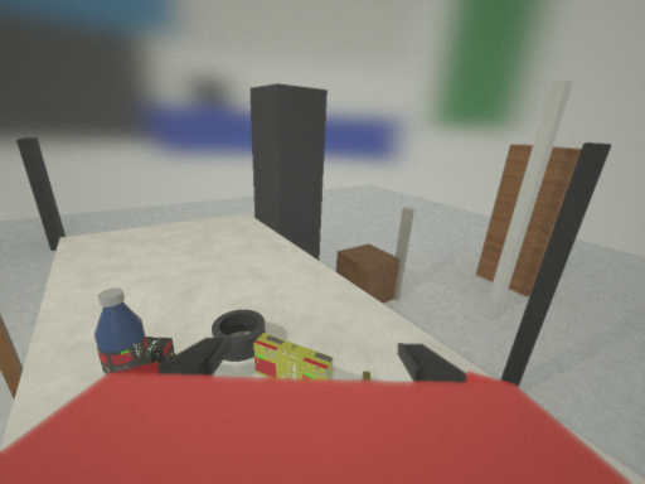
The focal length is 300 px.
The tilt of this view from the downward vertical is 68°.
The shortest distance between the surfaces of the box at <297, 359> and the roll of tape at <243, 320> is 2.6 centimetres.
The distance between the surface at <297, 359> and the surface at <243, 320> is 20.3 centimetres.
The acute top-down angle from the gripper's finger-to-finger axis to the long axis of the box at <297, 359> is 23°.
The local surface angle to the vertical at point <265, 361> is 0°.
